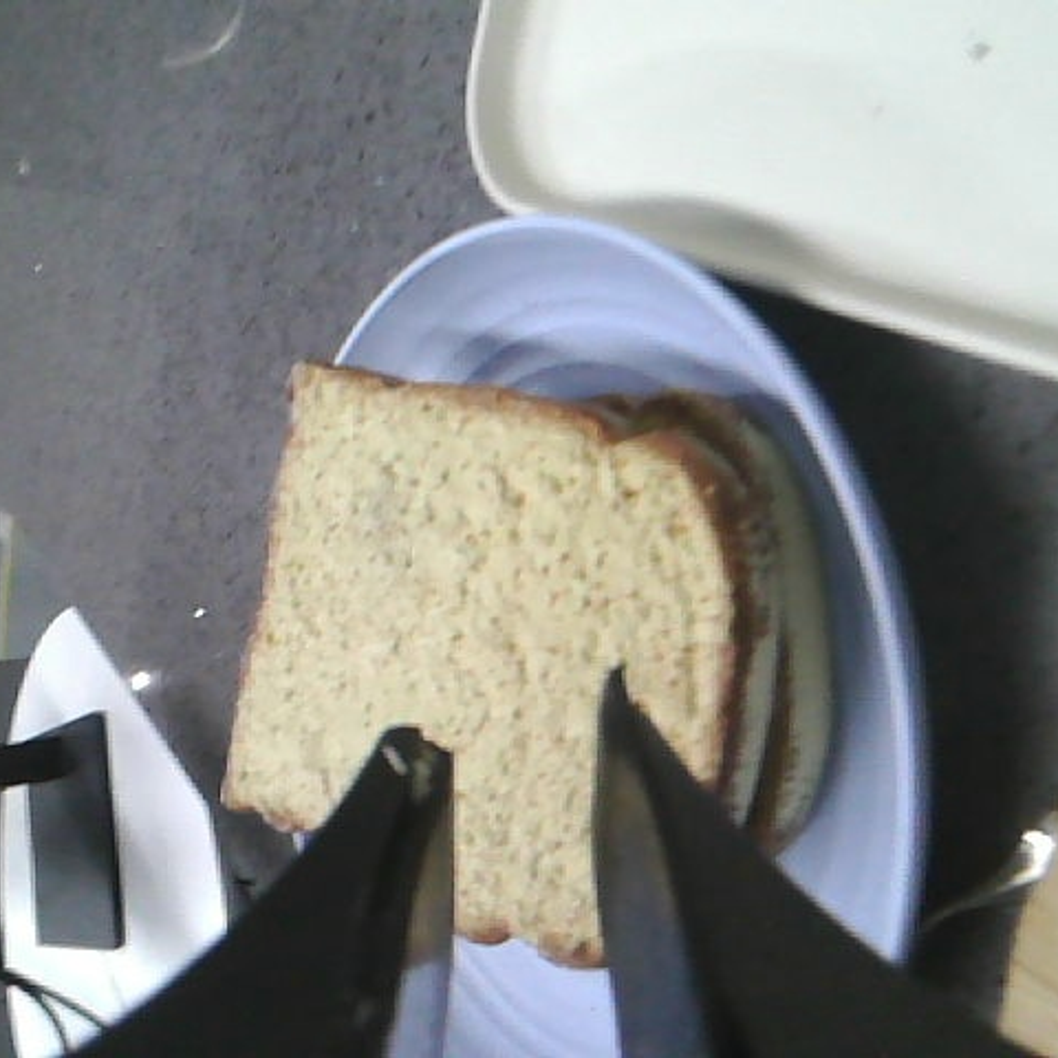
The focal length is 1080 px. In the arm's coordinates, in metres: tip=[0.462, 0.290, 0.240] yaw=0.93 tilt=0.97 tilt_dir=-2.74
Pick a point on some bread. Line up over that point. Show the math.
Bread: pixel (481, 549)
Spot straight below the gripper: (1047, 710)
Error right in the image: about -0.087 m
Error up in the image: about 0.030 m
Image right, in the arm's axes = (cos(yaw), sin(yaw)) = (cos(0.93), sin(0.93)) = (0.598, 0.802)
Image up, in the arm's axes = (-sin(yaw), cos(yaw)) = (-0.802, 0.598)
Move = error right * image right + error up * image up = -0.087 * (0.598, 0.802) + 0.030 * (-0.802, 0.598) = (-0.076, -0.052) m
Target = tip + move = (0.462, 0.290) + (-0.076, -0.052) = (0.386, 0.238) m
Length of the move = sqrt((-0.076)^2 + (-0.052)^2) = 0.092 m
Lined up before the move (within 0.02 m)? 0.092 >= 0.02, so no
